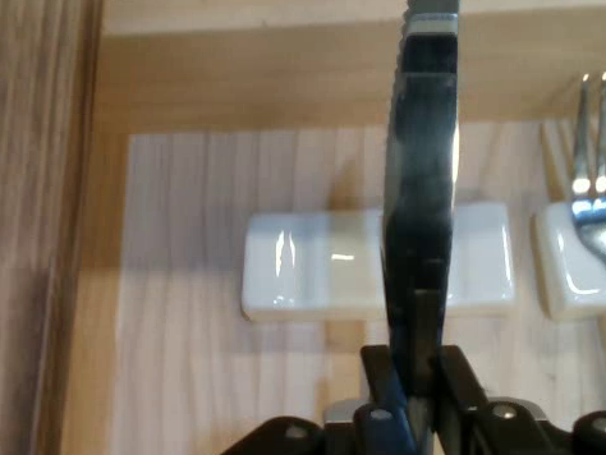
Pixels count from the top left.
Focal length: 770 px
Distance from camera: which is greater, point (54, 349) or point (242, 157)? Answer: point (242, 157)
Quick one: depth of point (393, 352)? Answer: 172 mm
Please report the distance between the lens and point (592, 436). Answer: 134 mm
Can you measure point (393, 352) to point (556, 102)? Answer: 180 mm
